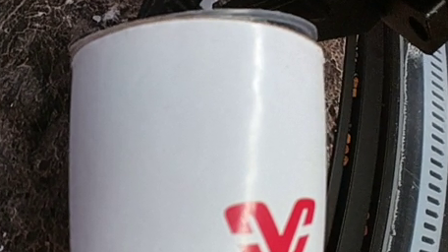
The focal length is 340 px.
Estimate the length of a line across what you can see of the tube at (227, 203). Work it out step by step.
Actual size ~ 5.2 cm
Endpoints: (69, 203), (325, 203)
Size in the image = 325 - 69 = 256 px
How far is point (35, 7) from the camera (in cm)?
19.3
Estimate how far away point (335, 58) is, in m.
0.228
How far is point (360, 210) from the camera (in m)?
0.209
